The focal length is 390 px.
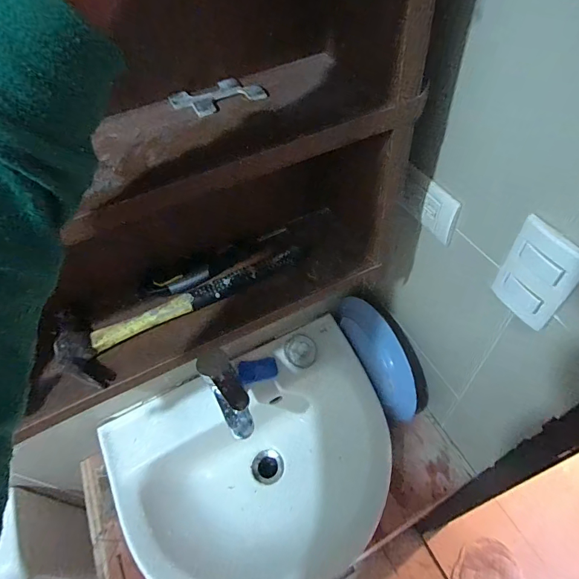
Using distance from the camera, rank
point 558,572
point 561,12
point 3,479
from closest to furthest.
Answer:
point 3,479, point 561,12, point 558,572

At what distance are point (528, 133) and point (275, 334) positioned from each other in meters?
0.54

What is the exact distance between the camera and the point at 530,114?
31.6cm

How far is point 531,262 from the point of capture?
0.36 meters

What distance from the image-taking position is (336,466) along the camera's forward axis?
71.7cm

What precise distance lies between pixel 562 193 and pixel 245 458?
681 mm

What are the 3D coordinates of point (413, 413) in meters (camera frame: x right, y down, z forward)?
(0.211, 0.209, 0.653)

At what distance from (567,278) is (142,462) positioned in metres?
0.68

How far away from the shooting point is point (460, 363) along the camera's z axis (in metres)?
0.59

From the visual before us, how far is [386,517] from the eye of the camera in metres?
0.67

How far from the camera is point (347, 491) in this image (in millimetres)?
665

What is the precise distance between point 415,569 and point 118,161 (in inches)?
51.42

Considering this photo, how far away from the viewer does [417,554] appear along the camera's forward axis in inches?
45.08

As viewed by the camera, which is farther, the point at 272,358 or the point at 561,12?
the point at 272,358

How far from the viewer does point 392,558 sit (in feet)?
3.71

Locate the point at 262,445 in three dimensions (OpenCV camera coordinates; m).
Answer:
(-0.050, 0.304, 0.772)

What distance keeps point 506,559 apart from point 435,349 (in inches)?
34.28

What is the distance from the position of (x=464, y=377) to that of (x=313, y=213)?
344 millimetres

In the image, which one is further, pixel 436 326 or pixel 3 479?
pixel 436 326

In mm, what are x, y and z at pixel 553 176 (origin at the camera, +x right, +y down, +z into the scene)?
(227, -97, 318)

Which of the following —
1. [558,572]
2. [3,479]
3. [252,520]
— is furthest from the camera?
[558,572]

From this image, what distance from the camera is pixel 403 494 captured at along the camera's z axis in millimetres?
679

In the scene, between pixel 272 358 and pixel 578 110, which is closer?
pixel 578 110
